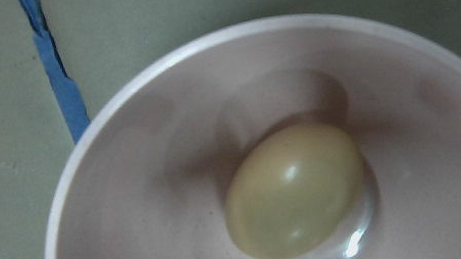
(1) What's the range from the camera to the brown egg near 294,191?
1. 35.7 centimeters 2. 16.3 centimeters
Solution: 2. 16.3 centimeters
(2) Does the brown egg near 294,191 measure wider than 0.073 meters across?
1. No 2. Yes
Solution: 1. No
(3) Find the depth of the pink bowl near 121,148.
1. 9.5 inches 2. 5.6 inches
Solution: 2. 5.6 inches
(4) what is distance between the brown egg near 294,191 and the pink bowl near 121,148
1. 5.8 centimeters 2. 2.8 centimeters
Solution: 1. 5.8 centimeters
